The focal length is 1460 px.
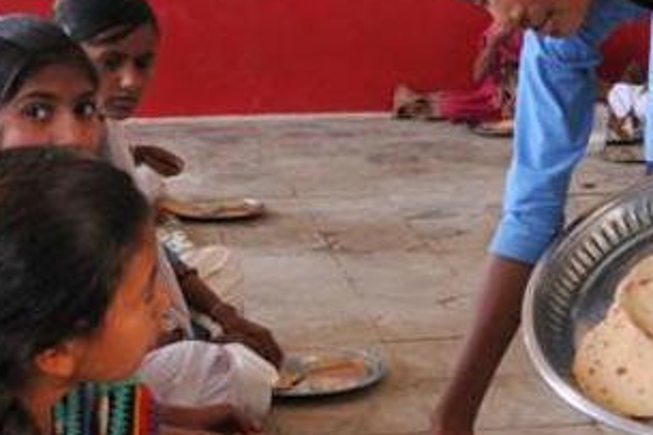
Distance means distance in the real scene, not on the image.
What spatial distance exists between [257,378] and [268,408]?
8.6 inches

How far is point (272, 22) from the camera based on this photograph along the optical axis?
23.3ft

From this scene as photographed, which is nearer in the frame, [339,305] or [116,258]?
[116,258]

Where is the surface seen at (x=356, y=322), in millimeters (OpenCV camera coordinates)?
(78, 274, 3809)

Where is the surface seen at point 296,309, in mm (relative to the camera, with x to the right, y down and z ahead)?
(-81, 248, 3928)

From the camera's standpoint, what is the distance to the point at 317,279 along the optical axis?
4.23 meters

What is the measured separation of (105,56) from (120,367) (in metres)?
1.63

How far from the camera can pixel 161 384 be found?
102 inches

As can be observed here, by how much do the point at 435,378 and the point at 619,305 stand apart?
164cm

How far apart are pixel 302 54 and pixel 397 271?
301cm

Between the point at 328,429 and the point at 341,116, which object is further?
the point at 341,116

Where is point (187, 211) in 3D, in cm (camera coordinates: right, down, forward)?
(-47, -2, 496)

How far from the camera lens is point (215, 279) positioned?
343cm

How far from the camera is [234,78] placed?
7.14 metres

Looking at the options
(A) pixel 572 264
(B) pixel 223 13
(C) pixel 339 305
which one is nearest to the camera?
(A) pixel 572 264

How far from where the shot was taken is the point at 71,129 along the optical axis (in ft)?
7.24

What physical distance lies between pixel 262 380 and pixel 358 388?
0.50 meters

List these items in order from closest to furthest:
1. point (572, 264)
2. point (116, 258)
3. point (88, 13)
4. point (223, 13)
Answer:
point (116, 258) < point (572, 264) < point (88, 13) < point (223, 13)

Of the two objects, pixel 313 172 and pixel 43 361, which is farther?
pixel 313 172

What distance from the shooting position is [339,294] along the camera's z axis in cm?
407

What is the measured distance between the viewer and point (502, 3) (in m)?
1.57

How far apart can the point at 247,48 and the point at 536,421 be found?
4.33 meters

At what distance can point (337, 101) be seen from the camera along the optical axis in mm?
7235
